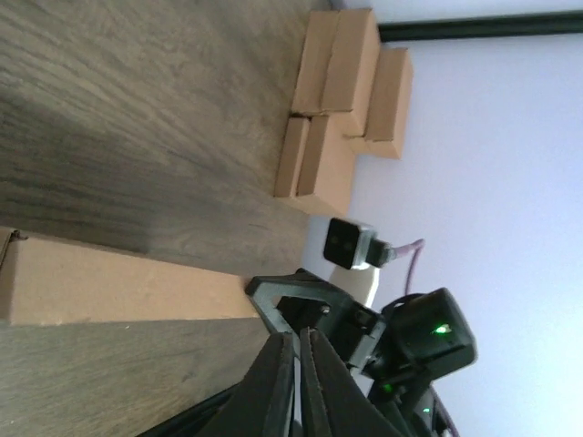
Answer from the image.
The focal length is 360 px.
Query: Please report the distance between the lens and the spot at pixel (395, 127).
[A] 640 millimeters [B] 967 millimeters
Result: A
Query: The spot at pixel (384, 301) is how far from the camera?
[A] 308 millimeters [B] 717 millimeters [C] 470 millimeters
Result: B
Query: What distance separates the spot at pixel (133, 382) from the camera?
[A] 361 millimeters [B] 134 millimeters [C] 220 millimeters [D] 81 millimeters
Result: A
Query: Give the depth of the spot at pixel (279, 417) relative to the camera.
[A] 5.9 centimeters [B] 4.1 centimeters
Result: A
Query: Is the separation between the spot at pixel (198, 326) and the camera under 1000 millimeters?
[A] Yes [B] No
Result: A
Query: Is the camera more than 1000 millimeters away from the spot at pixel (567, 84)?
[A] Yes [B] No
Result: B
